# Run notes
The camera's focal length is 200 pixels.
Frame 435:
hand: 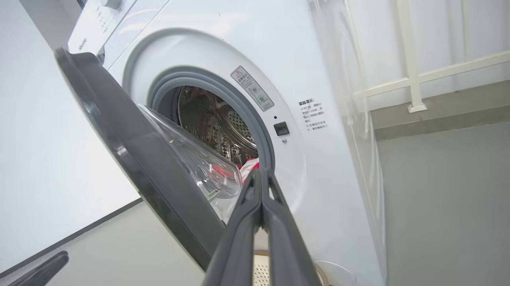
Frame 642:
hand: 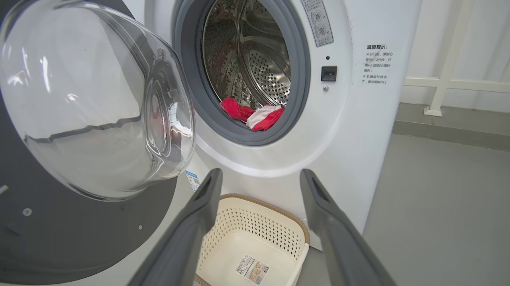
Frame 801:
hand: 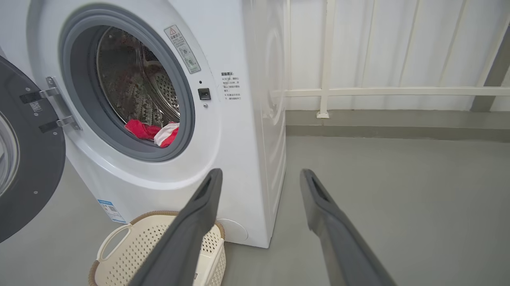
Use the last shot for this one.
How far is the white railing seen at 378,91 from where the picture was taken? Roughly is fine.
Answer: 111 cm
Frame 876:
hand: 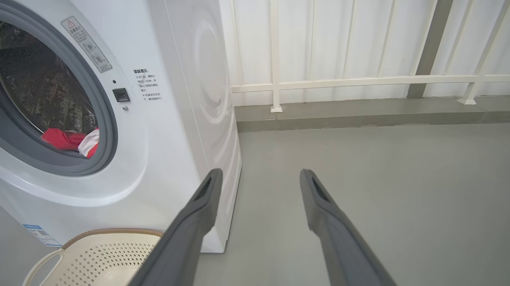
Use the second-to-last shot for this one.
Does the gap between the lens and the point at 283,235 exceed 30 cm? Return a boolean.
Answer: True
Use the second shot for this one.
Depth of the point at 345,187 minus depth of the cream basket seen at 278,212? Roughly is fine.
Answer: -14 cm
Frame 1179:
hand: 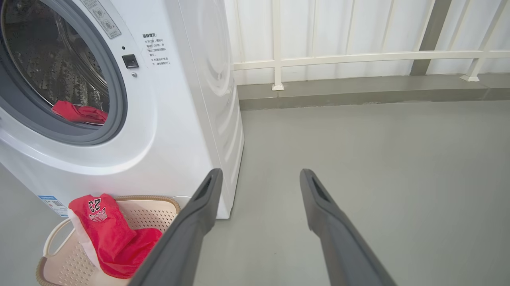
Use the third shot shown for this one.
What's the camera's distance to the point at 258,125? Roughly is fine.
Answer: 38 cm
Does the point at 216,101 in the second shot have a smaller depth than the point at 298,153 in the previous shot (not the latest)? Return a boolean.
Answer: True
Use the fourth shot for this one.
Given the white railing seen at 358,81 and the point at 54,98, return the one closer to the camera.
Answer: The point at 54,98
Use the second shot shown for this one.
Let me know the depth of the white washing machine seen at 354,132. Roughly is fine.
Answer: 30 cm
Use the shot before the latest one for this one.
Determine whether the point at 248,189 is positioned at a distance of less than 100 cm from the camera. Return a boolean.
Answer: True
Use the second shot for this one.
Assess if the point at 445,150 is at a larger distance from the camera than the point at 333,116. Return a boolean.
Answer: True
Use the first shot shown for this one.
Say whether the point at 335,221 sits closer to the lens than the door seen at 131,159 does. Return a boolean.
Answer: False
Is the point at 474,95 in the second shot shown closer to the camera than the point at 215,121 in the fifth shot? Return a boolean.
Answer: False
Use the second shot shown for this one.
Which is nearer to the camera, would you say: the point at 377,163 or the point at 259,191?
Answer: The point at 377,163
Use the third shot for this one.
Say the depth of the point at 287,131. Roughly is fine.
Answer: 122 cm
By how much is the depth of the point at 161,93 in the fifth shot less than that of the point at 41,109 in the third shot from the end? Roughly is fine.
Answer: 9 cm
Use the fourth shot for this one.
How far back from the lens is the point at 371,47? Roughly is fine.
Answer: 109 cm
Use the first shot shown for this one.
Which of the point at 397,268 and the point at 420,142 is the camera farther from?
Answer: The point at 420,142
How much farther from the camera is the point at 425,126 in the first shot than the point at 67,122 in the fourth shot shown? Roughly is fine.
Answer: 26 cm
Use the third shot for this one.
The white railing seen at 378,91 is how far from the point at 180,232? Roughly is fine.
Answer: 135 cm
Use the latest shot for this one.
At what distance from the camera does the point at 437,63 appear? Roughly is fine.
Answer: 118 cm
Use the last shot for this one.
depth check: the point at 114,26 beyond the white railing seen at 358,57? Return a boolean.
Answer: False
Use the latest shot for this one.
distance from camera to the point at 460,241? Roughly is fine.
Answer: 47 cm
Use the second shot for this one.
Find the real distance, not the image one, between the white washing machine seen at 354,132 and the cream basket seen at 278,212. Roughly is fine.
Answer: 29 cm
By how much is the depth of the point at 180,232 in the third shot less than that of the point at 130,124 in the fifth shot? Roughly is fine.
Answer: 34 cm
